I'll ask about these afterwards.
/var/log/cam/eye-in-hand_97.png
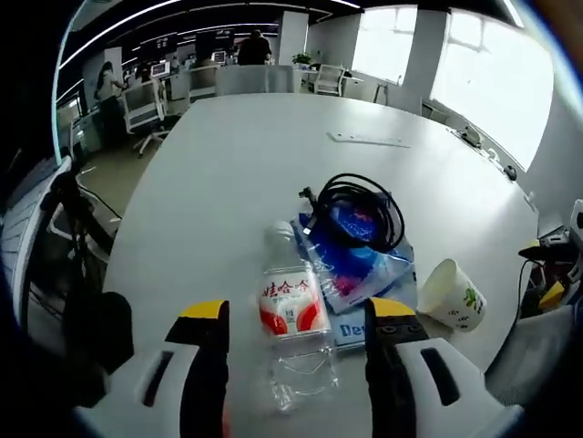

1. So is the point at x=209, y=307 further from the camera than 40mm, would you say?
Yep.
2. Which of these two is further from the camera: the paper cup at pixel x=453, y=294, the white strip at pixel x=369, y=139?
white strip
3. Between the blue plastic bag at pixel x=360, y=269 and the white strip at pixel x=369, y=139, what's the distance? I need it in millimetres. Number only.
449
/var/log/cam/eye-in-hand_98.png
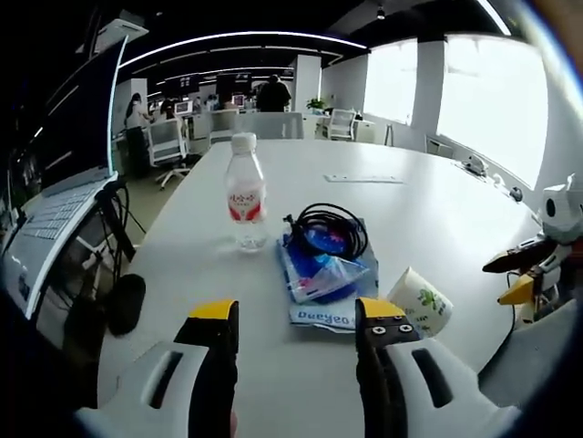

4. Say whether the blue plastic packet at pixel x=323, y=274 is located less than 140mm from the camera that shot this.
Nope.
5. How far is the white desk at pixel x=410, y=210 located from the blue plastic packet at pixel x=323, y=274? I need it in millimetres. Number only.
359
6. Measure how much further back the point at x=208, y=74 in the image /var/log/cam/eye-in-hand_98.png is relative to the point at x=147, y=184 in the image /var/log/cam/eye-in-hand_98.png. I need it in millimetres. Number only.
1994
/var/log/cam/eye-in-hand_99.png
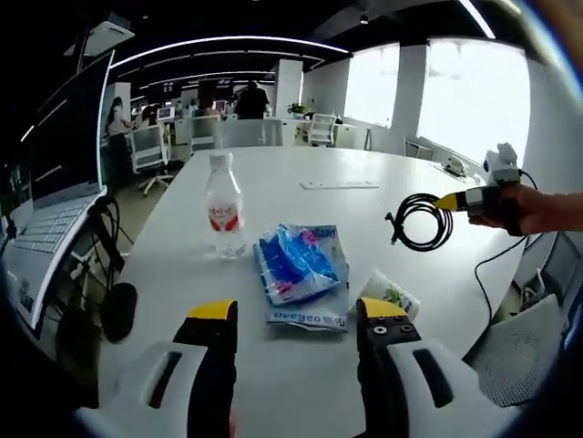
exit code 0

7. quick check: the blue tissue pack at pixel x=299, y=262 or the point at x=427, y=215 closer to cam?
blue tissue pack at pixel x=299, y=262
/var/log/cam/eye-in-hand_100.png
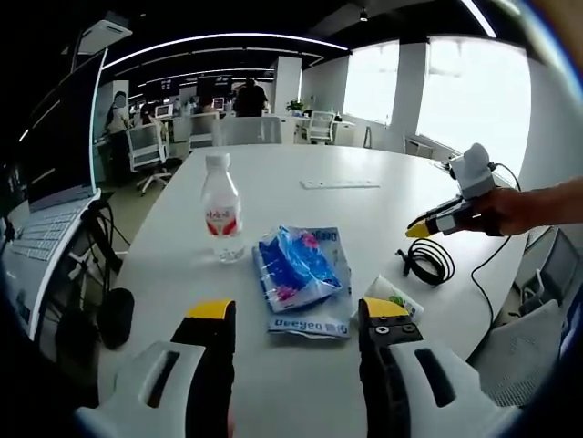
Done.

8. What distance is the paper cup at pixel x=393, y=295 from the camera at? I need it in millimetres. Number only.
200
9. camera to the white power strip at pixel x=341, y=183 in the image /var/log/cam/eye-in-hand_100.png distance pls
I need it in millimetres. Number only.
622
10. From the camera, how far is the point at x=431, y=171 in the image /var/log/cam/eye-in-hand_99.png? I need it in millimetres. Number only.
1082
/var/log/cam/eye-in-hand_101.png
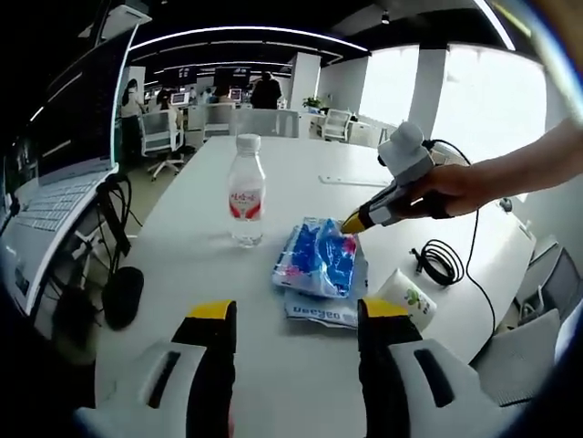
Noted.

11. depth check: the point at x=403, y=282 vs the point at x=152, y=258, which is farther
point at x=152, y=258
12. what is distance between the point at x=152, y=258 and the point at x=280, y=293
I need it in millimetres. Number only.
219
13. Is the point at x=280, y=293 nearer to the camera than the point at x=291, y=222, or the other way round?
point at x=280, y=293
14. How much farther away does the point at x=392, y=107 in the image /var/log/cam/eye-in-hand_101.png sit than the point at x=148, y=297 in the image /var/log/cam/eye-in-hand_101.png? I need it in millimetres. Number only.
2855
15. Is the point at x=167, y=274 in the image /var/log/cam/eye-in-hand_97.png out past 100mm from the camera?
Yep.
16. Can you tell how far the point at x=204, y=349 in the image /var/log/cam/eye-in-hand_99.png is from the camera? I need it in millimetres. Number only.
58
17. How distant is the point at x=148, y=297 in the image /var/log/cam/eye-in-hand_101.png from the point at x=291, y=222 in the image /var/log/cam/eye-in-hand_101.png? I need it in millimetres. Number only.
293
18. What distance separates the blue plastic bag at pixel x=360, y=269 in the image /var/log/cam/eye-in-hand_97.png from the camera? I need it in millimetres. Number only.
170
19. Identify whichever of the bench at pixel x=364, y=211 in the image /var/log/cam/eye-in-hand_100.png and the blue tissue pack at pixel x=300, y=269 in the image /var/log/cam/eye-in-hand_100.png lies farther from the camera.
bench
